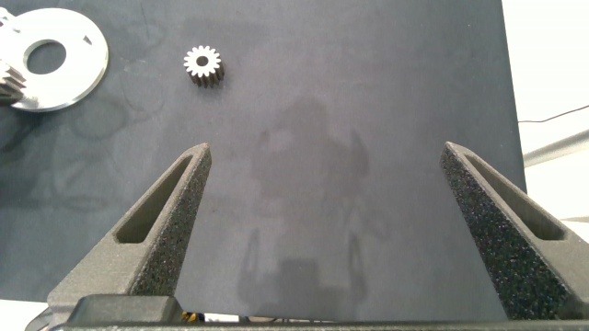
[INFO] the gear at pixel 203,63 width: 40 mm.
